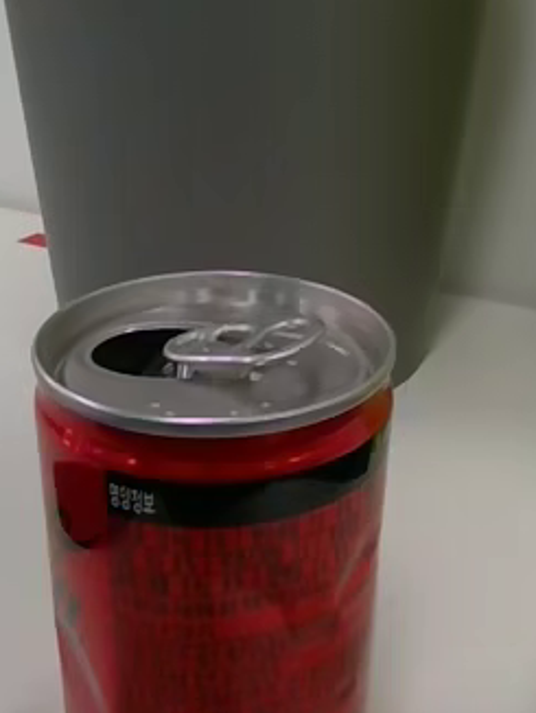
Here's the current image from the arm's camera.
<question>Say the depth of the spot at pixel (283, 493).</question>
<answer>10.9 cm</answer>
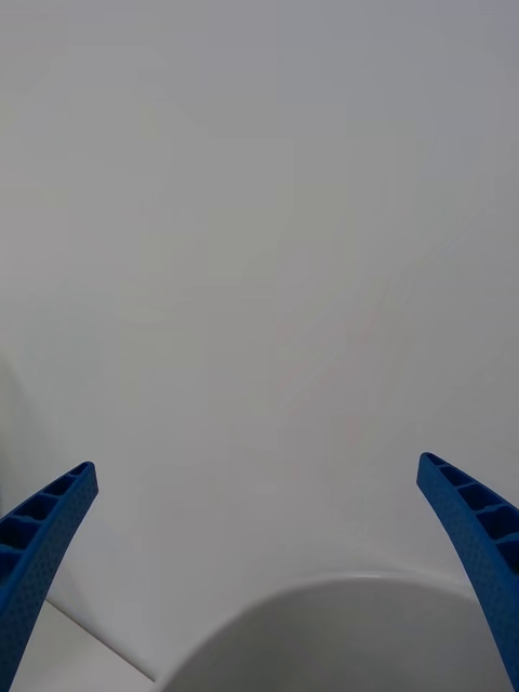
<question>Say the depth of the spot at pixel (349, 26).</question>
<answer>19.5 cm</answer>
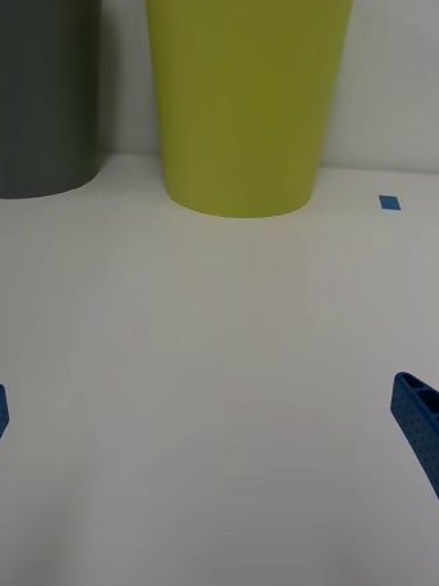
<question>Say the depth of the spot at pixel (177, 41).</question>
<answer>41.6 cm</answer>
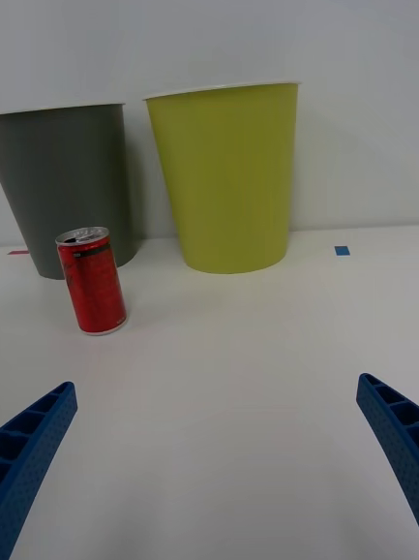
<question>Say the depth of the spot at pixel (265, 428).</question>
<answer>26.7 cm</answer>
